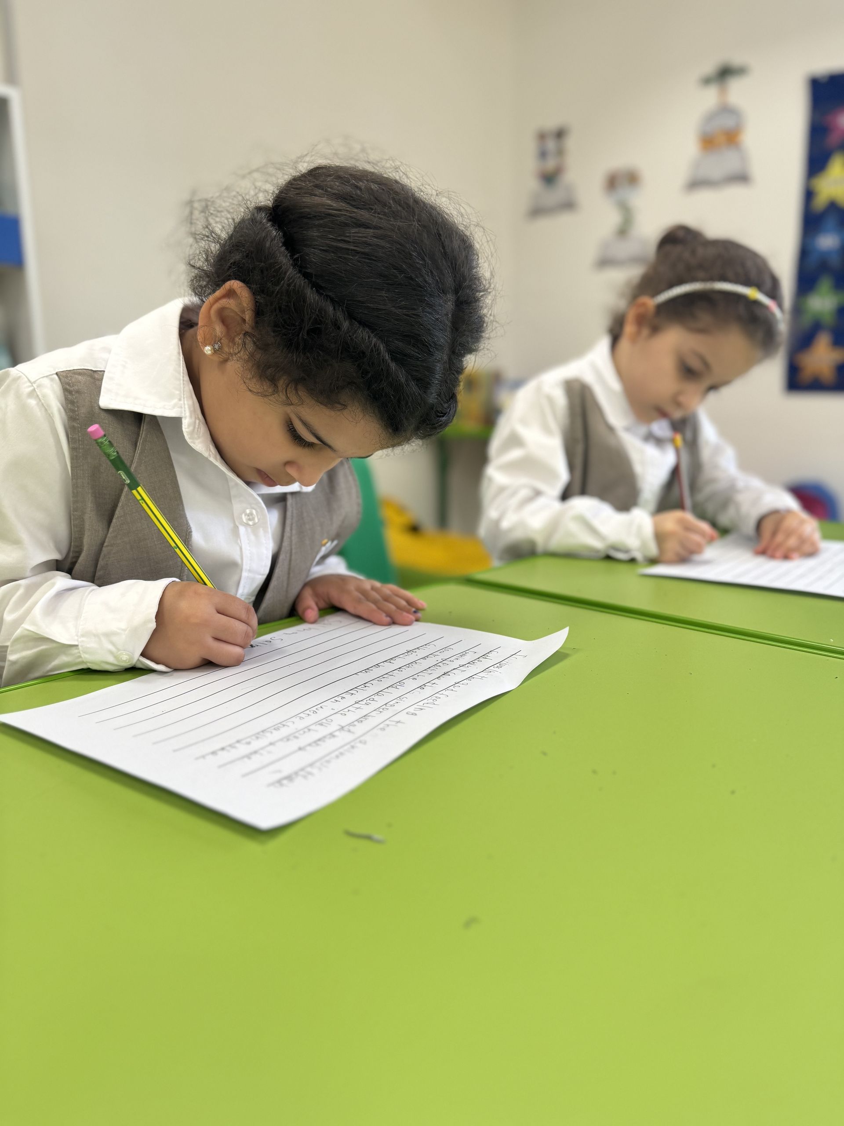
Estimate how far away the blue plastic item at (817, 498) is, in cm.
226.2
